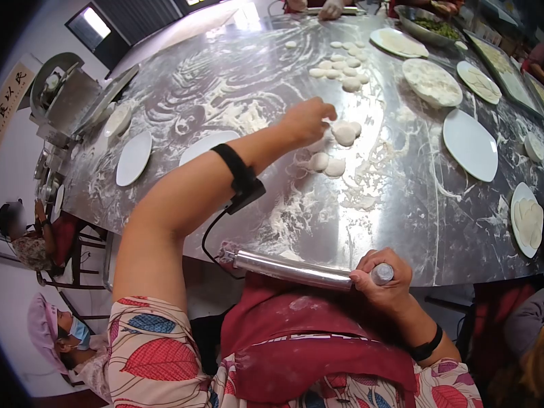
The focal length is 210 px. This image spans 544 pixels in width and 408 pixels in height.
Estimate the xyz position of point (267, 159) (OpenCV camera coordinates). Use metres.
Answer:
(-0.006, -0.060, 0.277)

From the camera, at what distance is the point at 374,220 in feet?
1.13

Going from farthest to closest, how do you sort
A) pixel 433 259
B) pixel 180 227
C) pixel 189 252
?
pixel 189 252 > pixel 433 259 > pixel 180 227

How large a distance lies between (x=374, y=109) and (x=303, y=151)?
8.00 inches

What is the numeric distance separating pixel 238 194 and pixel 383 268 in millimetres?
208

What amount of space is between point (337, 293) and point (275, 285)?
0.432 feet

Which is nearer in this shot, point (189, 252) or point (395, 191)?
point (395, 191)

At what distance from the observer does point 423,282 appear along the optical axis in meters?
0.29

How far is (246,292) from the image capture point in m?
0.45

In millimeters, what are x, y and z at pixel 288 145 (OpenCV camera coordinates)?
(23, -84, 289)

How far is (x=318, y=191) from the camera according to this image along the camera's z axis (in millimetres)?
387

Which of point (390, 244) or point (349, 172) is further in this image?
point (349, 172)

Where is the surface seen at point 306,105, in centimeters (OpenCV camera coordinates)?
(5.5, -16.2, 31.2)

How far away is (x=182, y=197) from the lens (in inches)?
7.74

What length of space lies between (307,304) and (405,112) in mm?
475

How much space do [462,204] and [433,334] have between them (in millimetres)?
277

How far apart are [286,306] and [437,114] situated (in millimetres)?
576

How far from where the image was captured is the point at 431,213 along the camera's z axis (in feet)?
1.05

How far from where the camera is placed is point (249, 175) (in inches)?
10.65

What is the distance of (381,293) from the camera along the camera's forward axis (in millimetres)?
224

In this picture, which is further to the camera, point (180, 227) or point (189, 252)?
point (189, 252)

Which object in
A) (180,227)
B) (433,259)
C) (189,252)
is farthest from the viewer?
(189,252)

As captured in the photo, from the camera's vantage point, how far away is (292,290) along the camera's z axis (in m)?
0.39
